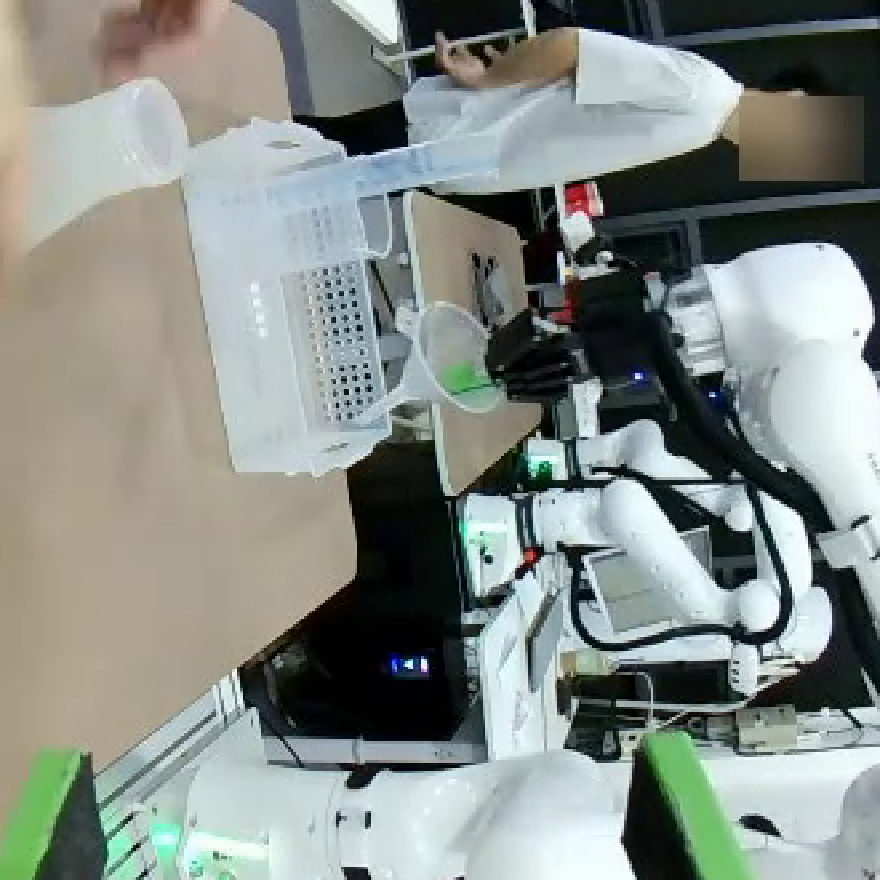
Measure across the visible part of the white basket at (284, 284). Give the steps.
Real size: about 28.6 cm
Edges: (259, 120), (318, 473)
Apparent size = sqrt((318 - 259)^2 + (473 - 120)^2) = 358 px
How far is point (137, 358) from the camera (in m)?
0.656
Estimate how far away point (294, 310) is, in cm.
91.4
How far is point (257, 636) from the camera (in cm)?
78.7
